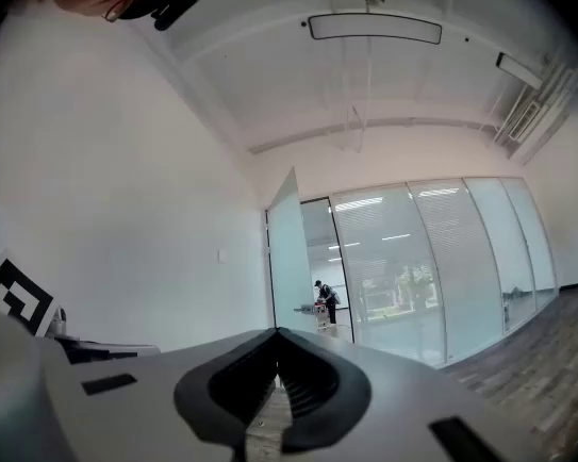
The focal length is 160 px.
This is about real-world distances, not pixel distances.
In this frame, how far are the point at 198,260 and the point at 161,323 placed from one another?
42.5 cm

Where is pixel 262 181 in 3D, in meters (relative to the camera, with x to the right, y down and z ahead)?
(-0.399, -0.759, 2.397)

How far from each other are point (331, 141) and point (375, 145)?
0.682 m

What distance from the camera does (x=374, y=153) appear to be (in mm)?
2176

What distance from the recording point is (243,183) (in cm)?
176.8

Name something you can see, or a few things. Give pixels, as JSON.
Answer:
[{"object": "person", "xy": [324, 293]}]

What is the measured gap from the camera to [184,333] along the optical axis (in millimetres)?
637

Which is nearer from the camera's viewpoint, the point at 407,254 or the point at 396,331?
the point at 396,331

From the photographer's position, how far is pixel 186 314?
694 millimetres

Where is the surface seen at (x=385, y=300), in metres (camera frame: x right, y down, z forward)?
(1.080, 0.746, 1.535)

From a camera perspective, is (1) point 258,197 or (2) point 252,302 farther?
(1) point 258,197

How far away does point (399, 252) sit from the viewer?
1673mm

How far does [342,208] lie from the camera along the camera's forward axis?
6.591 ft

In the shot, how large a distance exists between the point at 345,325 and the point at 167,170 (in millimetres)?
2089

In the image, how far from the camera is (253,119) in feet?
6.514

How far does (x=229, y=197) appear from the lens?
1.412 m

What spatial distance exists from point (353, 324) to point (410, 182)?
78.01 inches

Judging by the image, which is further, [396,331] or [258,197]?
[258,197]
